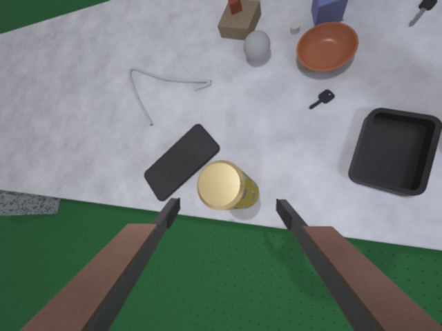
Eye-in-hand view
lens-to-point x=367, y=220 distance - 26.2 centimetres
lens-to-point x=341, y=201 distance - 27.6 centimetres
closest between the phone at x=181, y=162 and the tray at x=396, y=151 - The tray
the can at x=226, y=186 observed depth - 19.4 centimetres
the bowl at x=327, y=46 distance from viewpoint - 32.4 centimetres
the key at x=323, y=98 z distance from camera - 31.0 centimetres
